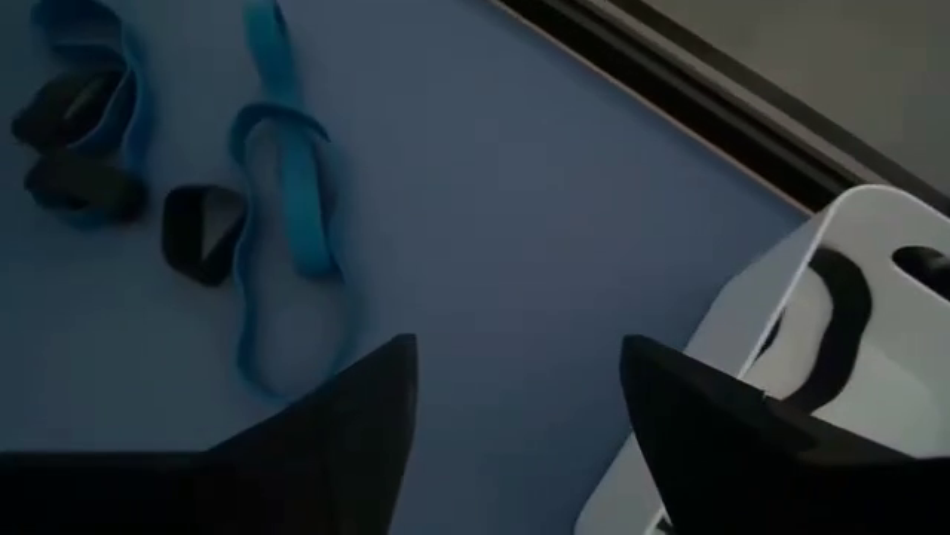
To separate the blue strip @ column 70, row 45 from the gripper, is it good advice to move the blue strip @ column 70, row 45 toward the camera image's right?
no
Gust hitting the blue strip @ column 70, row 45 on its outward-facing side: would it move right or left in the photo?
right
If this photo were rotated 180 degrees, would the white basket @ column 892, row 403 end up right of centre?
no
